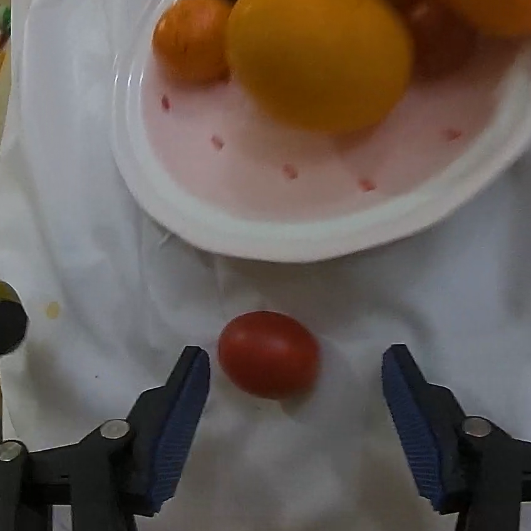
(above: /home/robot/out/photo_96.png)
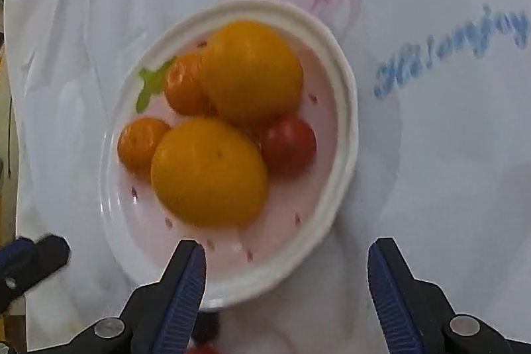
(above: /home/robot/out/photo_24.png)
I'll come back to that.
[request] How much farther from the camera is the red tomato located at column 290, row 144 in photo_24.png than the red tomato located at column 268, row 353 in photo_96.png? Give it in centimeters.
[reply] 8.5 cm
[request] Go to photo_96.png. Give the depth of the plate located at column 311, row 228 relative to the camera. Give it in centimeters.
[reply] Approx. 12.6 cm
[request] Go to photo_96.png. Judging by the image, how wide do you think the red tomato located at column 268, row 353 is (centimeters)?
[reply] Approx. 3.8 cm
